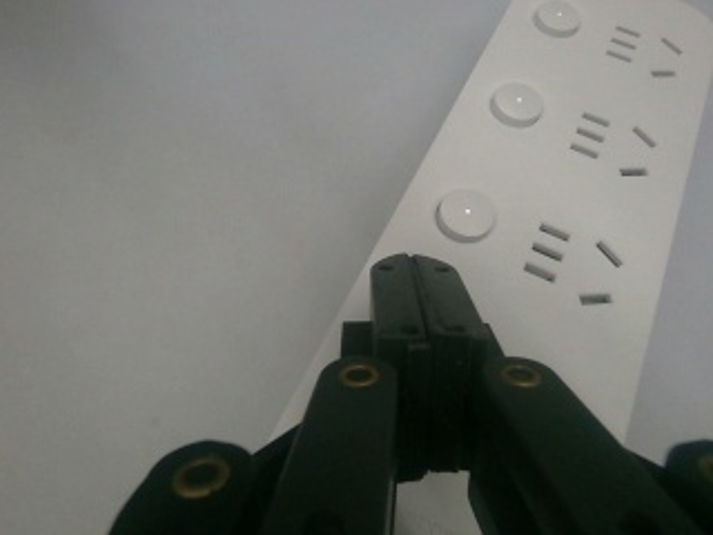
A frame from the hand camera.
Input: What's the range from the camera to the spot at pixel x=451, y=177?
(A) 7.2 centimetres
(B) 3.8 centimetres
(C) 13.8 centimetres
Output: (C) 13.8 centimetres
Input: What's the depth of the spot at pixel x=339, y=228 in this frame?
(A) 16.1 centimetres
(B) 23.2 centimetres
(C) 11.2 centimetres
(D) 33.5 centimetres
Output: (A) 16.1 centimetres
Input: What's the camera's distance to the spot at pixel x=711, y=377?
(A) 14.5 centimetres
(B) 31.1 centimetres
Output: (A) 14.5 centimetres
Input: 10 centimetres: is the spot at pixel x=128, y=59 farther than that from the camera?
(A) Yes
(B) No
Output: (A) Yes
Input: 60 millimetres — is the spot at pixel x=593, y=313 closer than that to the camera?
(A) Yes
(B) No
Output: (B) No
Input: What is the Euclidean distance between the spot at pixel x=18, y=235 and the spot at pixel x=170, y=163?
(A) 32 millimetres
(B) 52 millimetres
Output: (B) 52 millimetres
